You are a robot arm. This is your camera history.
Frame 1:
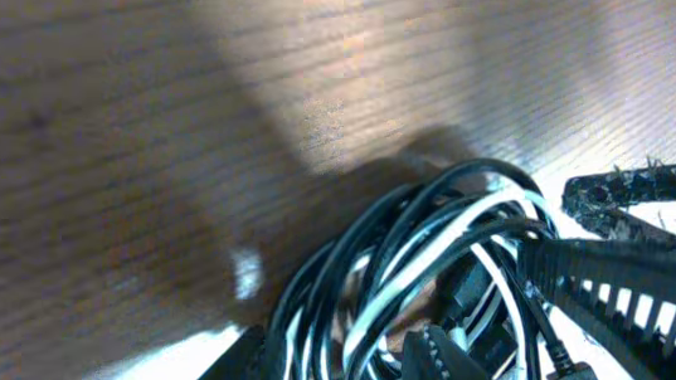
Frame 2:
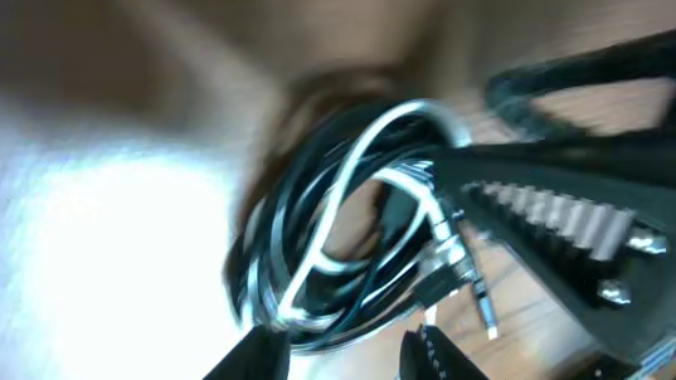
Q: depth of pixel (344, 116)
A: 145 millimeters
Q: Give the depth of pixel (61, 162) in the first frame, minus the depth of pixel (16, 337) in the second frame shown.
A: -47 millimeters
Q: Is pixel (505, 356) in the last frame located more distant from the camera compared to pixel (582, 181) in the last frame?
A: Yes
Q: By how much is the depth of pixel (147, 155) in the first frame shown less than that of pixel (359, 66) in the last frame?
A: 59 millimeters
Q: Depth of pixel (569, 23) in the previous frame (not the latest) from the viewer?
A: 167 millimeters
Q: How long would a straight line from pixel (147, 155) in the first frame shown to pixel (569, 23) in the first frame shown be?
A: 169 millimeters
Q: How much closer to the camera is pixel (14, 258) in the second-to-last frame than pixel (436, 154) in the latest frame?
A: 61 millimeters
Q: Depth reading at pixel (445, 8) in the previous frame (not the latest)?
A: 127 millimeters
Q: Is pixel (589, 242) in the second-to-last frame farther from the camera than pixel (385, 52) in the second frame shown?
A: No
